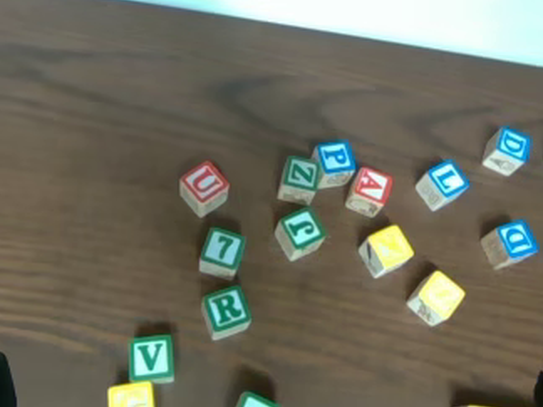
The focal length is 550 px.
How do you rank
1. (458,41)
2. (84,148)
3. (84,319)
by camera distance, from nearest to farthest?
(84,319), (84,148), (458,41)

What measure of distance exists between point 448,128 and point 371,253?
17.7cm

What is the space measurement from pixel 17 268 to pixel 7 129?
5.16 inches

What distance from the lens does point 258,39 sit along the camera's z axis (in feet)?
1.845

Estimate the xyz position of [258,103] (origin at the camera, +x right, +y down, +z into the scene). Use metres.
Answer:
(-0.012, -0.098, 0.530)

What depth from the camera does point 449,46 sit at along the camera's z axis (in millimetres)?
587

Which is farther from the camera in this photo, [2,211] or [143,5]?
[143,5]

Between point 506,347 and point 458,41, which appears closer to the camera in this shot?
point 506,347

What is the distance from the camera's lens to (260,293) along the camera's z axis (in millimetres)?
455

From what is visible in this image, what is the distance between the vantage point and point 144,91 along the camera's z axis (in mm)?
518

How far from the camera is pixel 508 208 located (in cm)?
52.2

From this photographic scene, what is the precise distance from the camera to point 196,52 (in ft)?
1.787

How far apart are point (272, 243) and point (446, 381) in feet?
0.598

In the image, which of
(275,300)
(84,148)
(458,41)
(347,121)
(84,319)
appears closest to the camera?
(84,319)

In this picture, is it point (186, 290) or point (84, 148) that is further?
point (84, 148)

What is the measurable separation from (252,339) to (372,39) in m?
0.344

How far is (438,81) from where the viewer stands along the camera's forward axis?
1.879 ft

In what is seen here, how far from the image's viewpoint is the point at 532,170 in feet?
1.785

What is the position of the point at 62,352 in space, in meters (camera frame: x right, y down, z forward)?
(-0.158, 0.113, 0.415)

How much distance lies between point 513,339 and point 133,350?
317 millimetres

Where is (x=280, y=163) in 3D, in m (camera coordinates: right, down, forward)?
(0.009, -0.038, 0.507)

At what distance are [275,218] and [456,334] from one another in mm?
183

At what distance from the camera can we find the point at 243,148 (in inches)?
20.00
